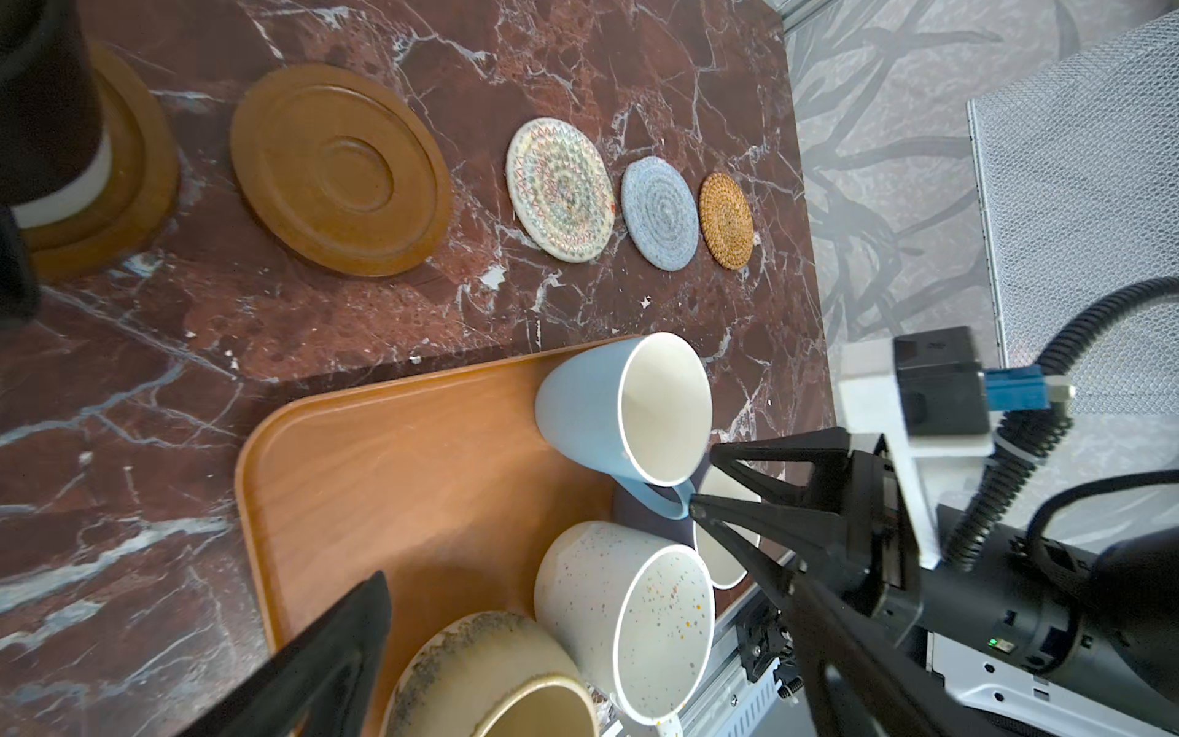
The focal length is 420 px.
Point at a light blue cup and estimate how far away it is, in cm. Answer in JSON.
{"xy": [595, 397], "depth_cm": 23.3}
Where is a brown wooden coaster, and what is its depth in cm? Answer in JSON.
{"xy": [341, 170], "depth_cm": 23.2}
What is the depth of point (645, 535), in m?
0.265
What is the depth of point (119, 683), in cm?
17.2
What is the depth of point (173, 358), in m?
0.189
